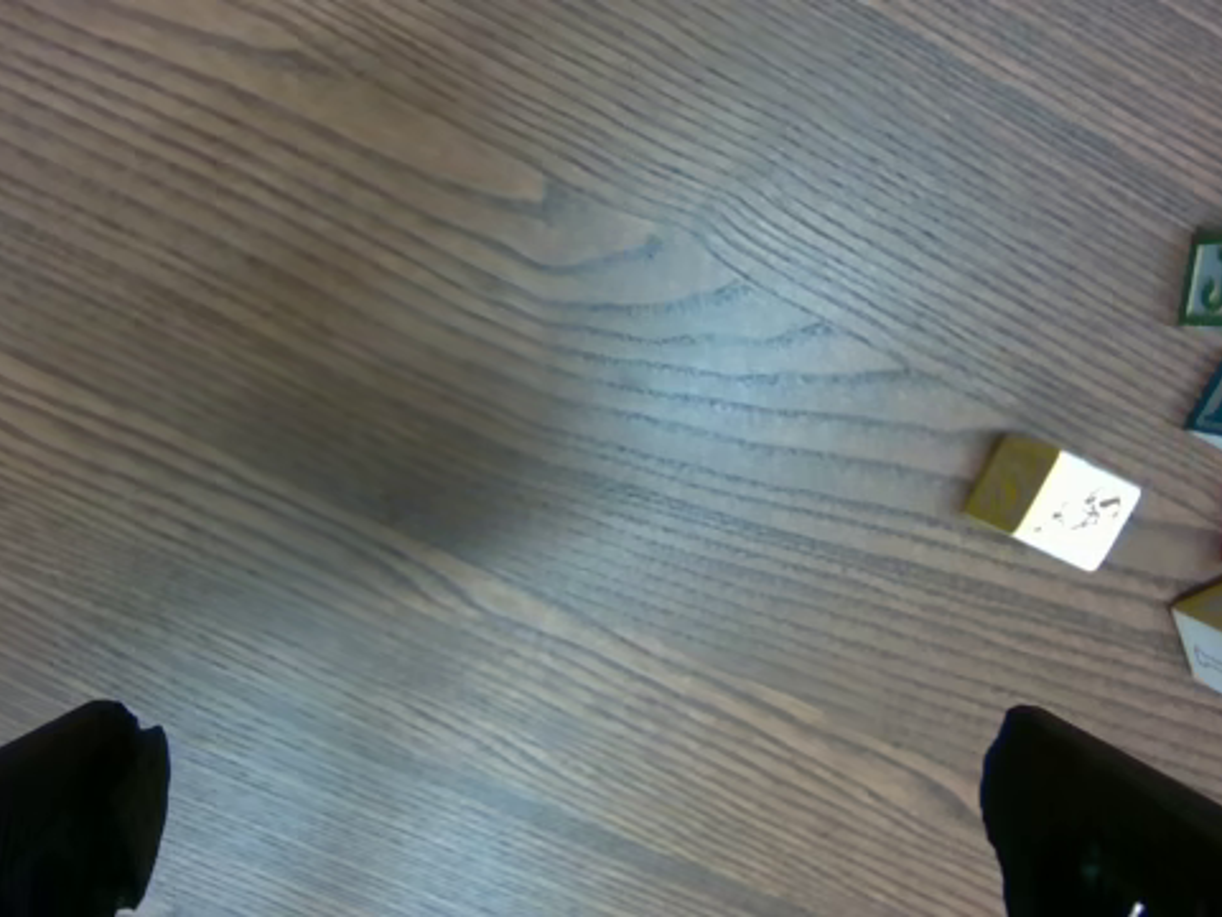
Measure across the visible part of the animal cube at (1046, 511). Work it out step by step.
Physical size ~ 2.9 cm
Opposite edges: (1031, 543), (1074, 456)
Size in pixels = sqrt((1074 - 1031)**2 + (543 - 456)**2) = 97 px
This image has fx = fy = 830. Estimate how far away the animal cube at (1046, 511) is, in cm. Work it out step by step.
Distance from the camera = focal length * physical size / size in pixels = 830 * 2.9 / 97 = 24.8 cm
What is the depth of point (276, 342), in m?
0.26
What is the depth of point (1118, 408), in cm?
27.9
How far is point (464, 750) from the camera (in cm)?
28.9
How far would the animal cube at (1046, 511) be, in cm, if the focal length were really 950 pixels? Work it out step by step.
Distance from the camera = focal length * physical size / size in pixels = 950 * 2.9 / 97 = 28.4 cm
